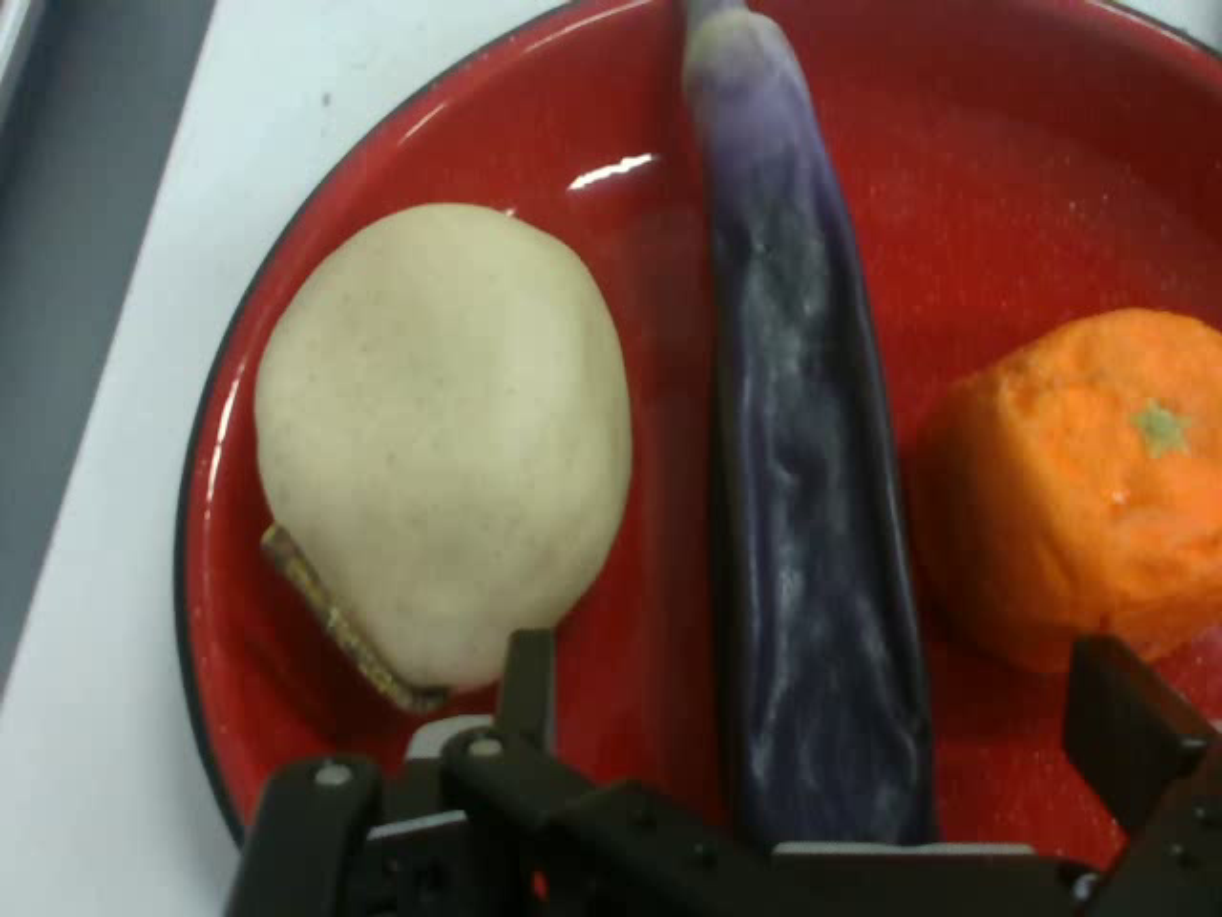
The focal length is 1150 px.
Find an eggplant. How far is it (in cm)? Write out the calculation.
Pixel: (825, 692)
Opposite edges: (717, 427), (889, 417)
Size in the image = √((889 - 717)² + (427 - 417)²) = 172 px
Physical size ≈ 3.1 cm
Distance = focal length × physical size / size in the image = 1150 × 3.1 / 172 = 20.7 cm
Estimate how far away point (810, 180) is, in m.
0.222
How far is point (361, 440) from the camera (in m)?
0.195
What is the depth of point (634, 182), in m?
0.277
